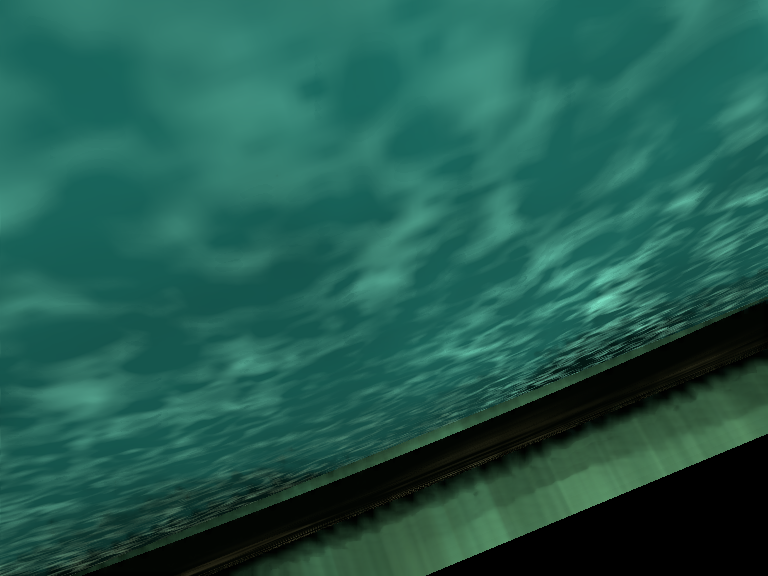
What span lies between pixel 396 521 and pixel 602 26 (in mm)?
1067

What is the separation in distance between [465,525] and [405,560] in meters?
0.137

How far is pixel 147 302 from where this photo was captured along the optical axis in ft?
0.676

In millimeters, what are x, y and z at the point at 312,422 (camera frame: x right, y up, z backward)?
(-75, -141, -551)

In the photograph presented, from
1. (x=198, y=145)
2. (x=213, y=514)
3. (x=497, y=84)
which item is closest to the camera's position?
(x=198, y=145)

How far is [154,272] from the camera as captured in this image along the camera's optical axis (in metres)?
0.189

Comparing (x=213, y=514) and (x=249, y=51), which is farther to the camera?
(x=213, y=514)

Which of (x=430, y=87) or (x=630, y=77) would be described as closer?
(x=430, y=87)

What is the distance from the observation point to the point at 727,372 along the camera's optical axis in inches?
43.94

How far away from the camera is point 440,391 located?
2.228 feet

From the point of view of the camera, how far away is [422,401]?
0.700m

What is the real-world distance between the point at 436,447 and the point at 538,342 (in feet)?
2.043

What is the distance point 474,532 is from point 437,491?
0.104 metres

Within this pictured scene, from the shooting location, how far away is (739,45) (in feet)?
0.640

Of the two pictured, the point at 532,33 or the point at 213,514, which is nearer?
the point at 532,33

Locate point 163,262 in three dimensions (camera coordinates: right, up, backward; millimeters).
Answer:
(-78, 9, -185)

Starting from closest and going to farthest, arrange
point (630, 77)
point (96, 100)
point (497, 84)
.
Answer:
point (96, 100) < point (497, 84) < point (630, 77)

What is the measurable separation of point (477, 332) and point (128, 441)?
0.284 meters

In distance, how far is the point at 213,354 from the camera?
0.280 metres

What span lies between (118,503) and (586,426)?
89.3 centimetres

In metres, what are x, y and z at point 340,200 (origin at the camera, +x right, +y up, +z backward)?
(-0.016, 0.032, -0.191)

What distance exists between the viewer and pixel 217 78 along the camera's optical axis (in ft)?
0.409

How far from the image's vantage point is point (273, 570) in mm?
1057
